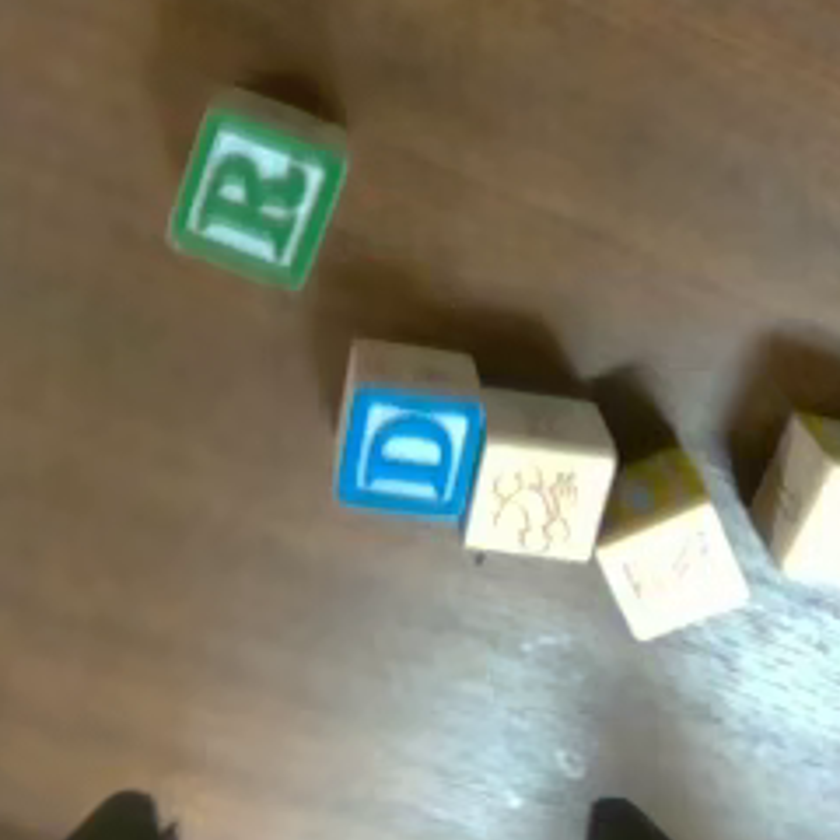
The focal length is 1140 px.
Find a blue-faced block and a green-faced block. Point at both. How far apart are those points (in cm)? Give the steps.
Blue-faced block: at (411, 442), depth: about 25.4 cm
Green-faced block: at (260, 183), depth: about 22.7 cm
Gap in the image plane: about 6.0 cm
Depth gap = 25.4 - 22.7 = 2.7 cm
Distance = sqrt(gap in the image plane^2 + depth gap^2) = sqrt(6.0^2 + 2.7^2) = 6.6 cm
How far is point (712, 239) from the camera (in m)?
0.27
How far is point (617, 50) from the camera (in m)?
0.25
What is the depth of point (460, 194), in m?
0.26
